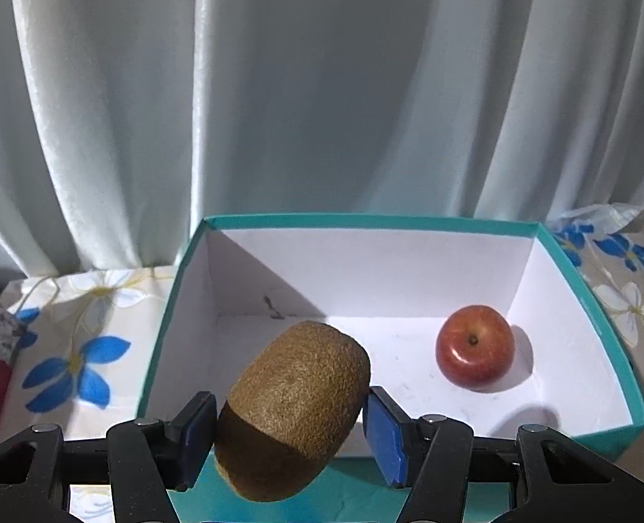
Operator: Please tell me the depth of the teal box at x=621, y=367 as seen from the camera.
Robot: About 24.4 centimeters.
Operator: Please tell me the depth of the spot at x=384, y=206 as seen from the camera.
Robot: About 53.1 centimeters.
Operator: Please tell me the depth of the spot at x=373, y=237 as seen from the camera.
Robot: About 37.1 centimeters.
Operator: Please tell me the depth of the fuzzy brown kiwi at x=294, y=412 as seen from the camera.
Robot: About 12.6 centimeters.
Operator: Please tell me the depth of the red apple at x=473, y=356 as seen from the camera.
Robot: About 33.3 centimeters.
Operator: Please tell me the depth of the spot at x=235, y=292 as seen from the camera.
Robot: About 40.4 centimeters.
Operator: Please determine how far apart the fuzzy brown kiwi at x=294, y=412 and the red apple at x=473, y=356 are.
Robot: About 24.3 centimeters.
